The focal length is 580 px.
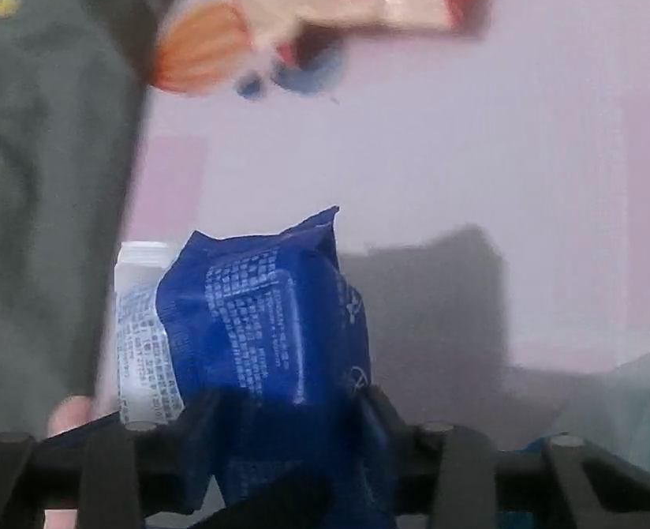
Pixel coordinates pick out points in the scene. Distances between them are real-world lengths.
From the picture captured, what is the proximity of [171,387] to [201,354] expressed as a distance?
1.2cm

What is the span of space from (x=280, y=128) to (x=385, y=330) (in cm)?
11.6

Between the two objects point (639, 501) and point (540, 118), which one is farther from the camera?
point (540, 118)

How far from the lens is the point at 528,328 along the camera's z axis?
212 mm

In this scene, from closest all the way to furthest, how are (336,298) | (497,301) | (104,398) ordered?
1. (336,298)
2. (497,301)
3. (104,398)

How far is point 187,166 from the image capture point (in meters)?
0.309

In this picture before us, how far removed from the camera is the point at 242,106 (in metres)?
0.302

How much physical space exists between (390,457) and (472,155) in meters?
0.170

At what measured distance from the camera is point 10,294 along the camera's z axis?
0.296 metres

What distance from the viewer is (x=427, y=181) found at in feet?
0.805

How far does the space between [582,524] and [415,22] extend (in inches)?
8.93

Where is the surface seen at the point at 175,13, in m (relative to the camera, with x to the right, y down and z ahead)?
(-0.091, -0.155, 0.333)

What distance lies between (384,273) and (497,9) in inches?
5.18

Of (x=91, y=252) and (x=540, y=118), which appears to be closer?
(x=540, y=118)

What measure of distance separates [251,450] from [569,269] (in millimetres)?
138

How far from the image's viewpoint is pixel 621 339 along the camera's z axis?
0.192 m

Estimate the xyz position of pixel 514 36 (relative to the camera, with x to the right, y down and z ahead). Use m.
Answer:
(0.085, -0.100, 0.237)

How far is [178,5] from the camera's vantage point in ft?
1.093

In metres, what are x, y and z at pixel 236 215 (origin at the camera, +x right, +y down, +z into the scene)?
(-0.044, -0.024, 0.288)

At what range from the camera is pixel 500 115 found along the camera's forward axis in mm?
234

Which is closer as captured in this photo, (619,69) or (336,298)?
(336,298)

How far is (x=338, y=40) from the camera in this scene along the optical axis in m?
0.284

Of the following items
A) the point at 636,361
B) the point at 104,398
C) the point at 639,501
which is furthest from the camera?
the point at 104,398
